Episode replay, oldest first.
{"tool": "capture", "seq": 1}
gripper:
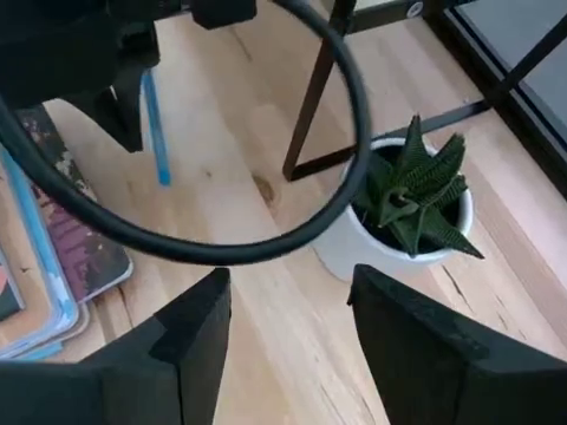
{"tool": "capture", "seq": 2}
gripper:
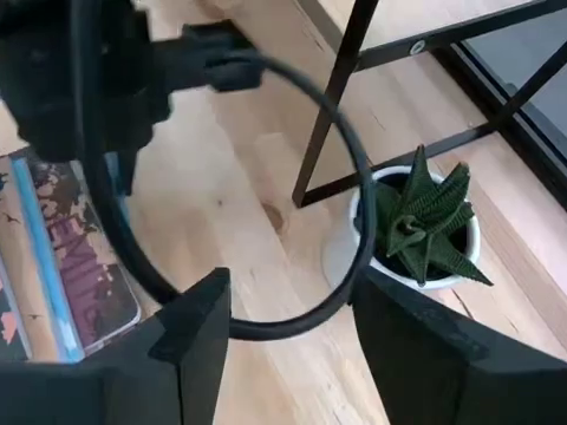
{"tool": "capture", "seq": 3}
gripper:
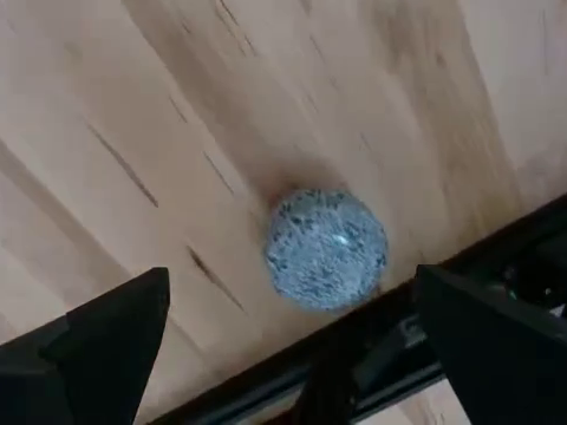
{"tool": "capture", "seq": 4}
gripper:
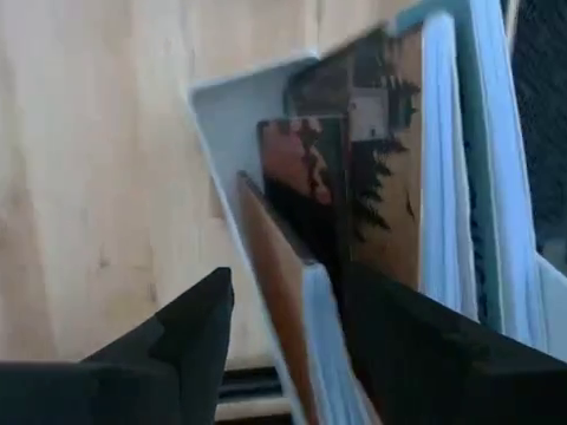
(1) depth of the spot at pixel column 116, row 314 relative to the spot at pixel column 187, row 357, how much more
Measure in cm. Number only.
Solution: 26.3
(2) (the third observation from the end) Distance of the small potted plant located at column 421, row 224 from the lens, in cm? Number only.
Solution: 20.8
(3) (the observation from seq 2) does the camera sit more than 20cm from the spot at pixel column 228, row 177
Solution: yep
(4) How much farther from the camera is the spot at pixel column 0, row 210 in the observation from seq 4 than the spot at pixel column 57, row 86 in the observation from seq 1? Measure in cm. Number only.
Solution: 14.5
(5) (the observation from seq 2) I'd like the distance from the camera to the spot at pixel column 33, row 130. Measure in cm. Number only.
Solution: 13.2
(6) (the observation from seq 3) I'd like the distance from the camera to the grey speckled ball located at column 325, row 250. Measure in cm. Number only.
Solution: 18.7
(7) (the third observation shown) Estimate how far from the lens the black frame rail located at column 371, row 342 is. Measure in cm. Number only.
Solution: 23.8
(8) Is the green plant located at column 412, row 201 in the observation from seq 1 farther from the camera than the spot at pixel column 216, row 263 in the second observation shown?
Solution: nope
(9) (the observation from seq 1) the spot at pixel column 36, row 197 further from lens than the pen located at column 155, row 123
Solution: nope
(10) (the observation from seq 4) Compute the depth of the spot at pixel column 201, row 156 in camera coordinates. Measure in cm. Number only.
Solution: 30.7
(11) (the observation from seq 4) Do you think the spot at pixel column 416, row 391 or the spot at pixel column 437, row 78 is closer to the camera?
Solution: spot at pixel column 416, row 391
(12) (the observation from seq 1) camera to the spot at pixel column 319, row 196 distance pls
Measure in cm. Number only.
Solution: 29.0
